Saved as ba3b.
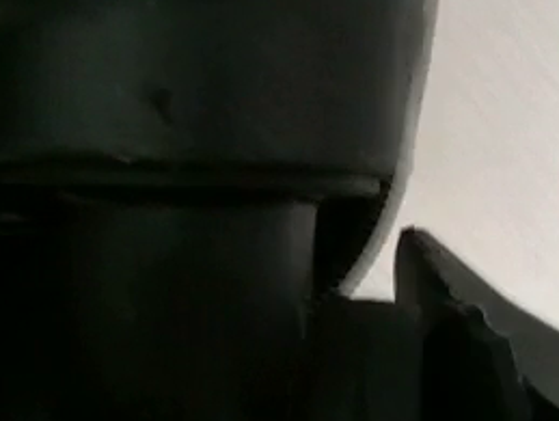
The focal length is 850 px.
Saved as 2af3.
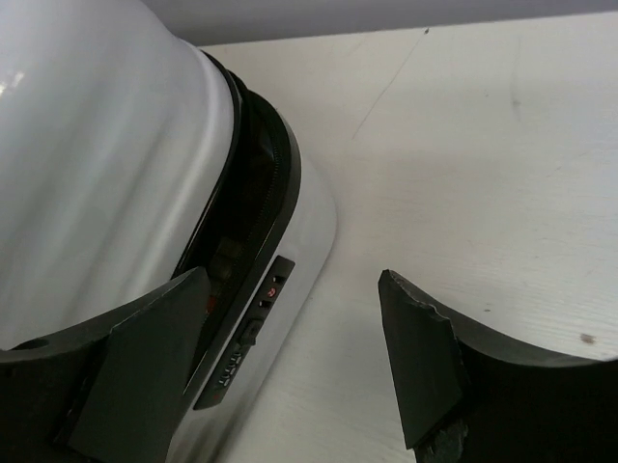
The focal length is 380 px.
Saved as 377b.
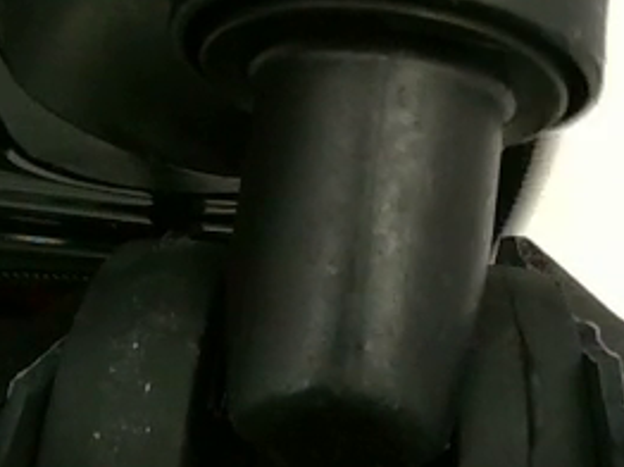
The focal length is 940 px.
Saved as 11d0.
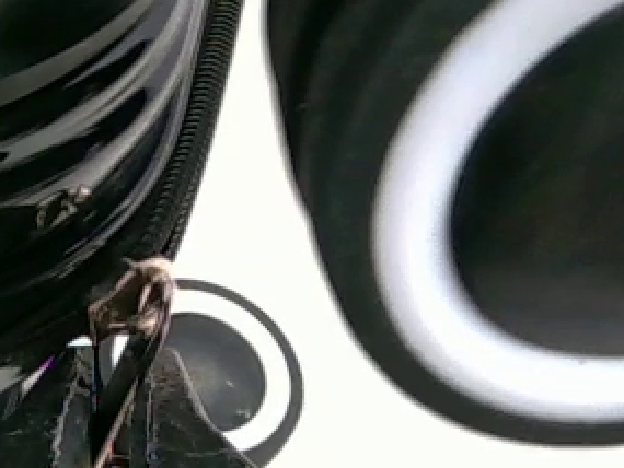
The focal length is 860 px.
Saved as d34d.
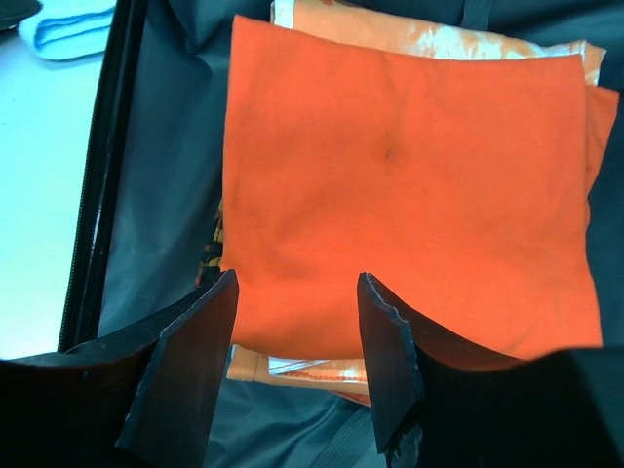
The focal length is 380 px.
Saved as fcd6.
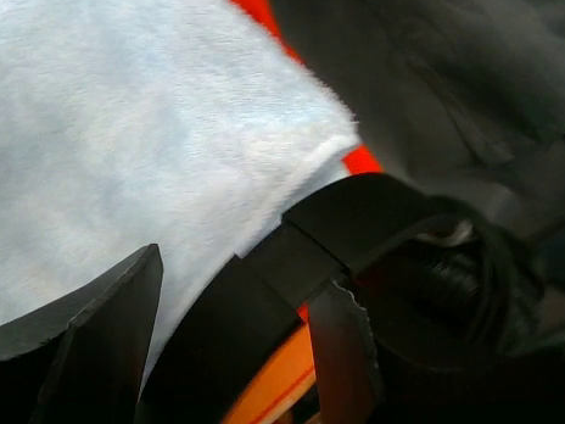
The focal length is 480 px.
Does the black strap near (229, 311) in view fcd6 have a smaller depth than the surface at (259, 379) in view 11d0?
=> Yes
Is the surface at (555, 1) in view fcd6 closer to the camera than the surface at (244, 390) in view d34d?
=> Yes
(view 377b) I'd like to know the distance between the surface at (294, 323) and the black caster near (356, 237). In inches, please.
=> Approx. 0.4 in
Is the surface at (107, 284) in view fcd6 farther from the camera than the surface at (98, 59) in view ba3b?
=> Yes
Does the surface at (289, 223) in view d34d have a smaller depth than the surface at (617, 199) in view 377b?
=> Yes
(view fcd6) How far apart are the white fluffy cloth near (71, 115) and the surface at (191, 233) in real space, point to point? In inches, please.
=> Approx. 2.3 in
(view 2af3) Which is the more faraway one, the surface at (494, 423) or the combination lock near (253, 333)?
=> The combination lock near (253, 333)
